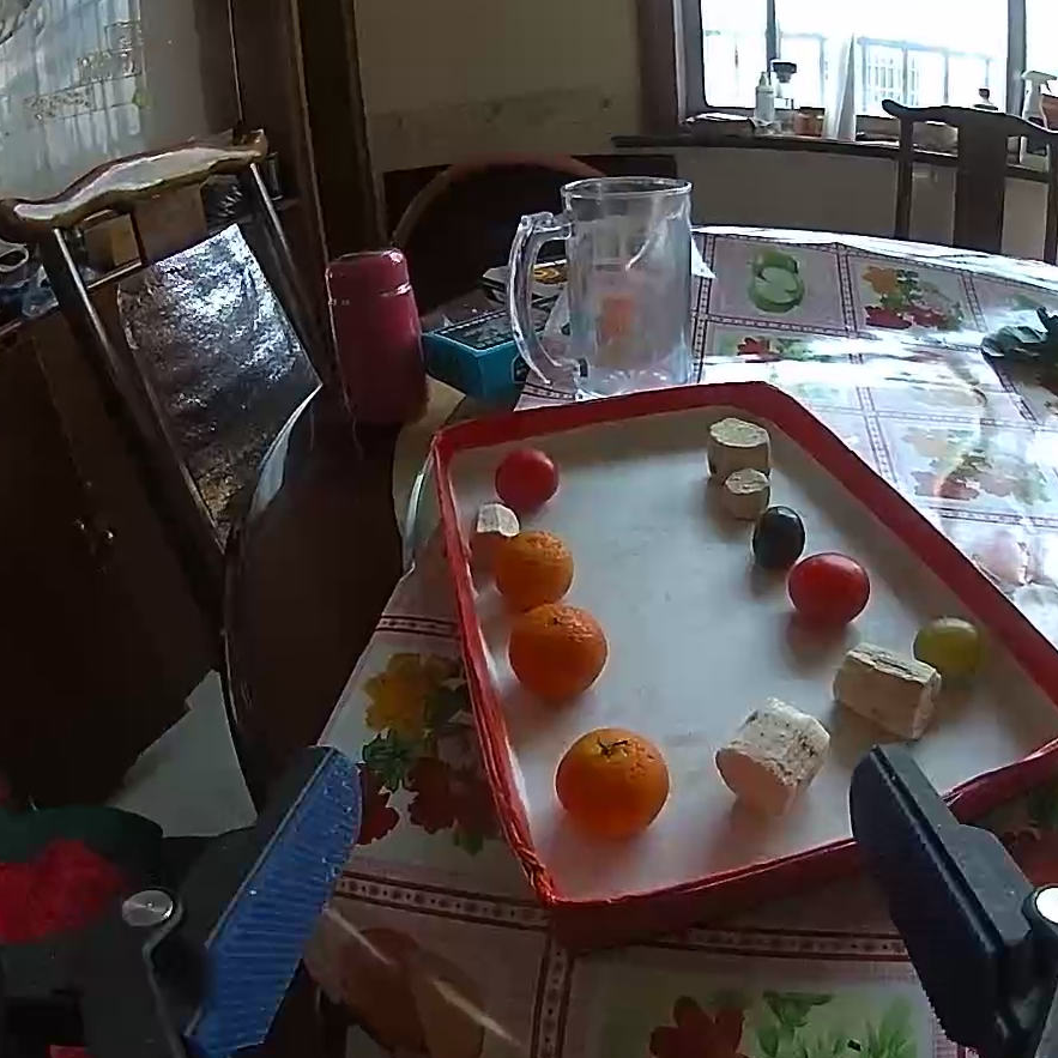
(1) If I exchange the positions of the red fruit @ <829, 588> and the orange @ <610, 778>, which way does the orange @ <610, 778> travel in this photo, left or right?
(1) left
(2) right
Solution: (2) right
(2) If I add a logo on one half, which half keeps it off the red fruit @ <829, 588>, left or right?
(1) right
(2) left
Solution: (2) left
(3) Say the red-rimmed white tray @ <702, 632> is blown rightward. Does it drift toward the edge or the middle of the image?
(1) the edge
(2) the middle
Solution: (1) the edge
